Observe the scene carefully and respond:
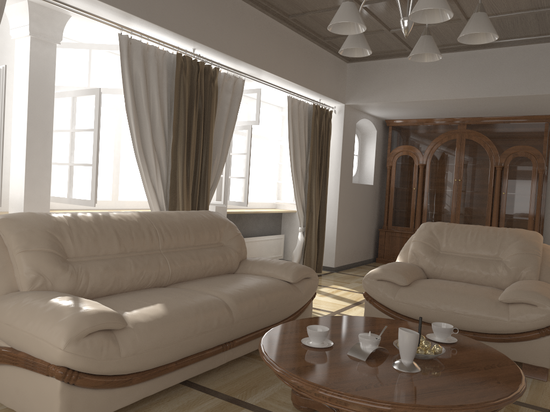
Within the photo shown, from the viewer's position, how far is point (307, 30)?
17.4ft

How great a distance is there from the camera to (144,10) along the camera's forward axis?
3.54 meters

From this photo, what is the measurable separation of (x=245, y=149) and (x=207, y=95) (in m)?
2.04

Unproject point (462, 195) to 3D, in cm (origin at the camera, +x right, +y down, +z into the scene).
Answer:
(276, -16, 702)

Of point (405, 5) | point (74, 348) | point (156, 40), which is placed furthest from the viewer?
point (405, 5)

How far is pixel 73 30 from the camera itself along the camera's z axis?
3.90 m

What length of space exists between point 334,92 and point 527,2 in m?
2.46

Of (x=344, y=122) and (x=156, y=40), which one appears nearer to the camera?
(x=156, y=40)

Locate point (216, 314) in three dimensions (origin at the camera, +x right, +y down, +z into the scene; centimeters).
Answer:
(-32, 59, 259)

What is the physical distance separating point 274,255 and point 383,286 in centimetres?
330

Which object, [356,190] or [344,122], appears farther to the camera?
[356,190]

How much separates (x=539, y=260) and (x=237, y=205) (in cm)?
308

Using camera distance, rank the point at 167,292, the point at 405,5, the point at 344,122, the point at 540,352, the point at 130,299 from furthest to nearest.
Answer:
the point at 344,122
the point at 405,5
the point at 540,352
the point at 167,292
the point at 130,299

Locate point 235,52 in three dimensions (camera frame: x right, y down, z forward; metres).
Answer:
(-0.37, -1.44, 4.46)

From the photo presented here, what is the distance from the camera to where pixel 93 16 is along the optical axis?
3548 mm

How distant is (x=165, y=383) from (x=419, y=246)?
2.43 meters

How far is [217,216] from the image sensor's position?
3.68 metres

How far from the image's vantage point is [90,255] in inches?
103

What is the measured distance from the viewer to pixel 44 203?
11.7 feet

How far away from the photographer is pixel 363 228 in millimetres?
7320

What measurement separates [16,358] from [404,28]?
2.20 metres

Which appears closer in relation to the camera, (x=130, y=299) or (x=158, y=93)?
(x=130, y=299)

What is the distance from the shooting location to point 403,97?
6033mm
